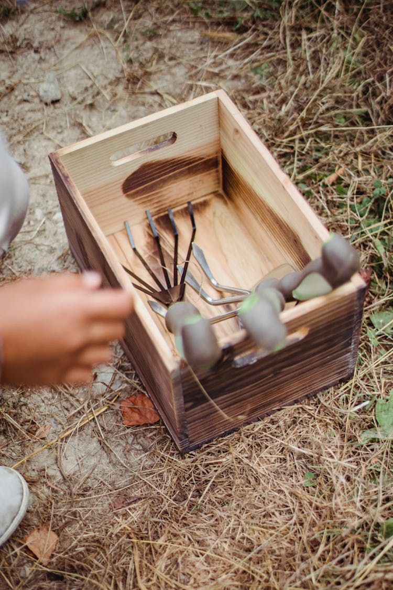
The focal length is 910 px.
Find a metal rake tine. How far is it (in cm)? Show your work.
Pixel: (190, 241)
Endpoints: (183, 282), (190, 201)
Span in the image = sqrt((190 - 183)**2 + (282 - 201)**2) = 81 px
Physical span ~ 10.8 cm
Distance = focal length * physical span / span in the image = 910 * 10.8 / 81 = 121.3 cm
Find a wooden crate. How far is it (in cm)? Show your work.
Pixel: (232, 253)
Endpoints: (132, 122), (285, 403)
Span in the image = sqrt((285 - 132)**2 + (403 - 122)**2) = 320 px
Physical span ~ 40.0 cm
Distance = focal length * physical span / span in the image = 910 * 40.0 / 320 = 113.8 cm
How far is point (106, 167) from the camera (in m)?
1.161
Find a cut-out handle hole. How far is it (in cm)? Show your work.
Pixel: (142, 149)
Endpoints: (109, 161), (176, 135)
Span in the image = sqrt((176 - 109)**2 + (161 - 135)**2) = 72 px
Physical span ~ 10.3 cm
Distance = focal length * physical span / span in the image = 910 * 10.3 / 72 = 130.2 cm
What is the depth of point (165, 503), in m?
1.102
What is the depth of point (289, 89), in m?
1.420
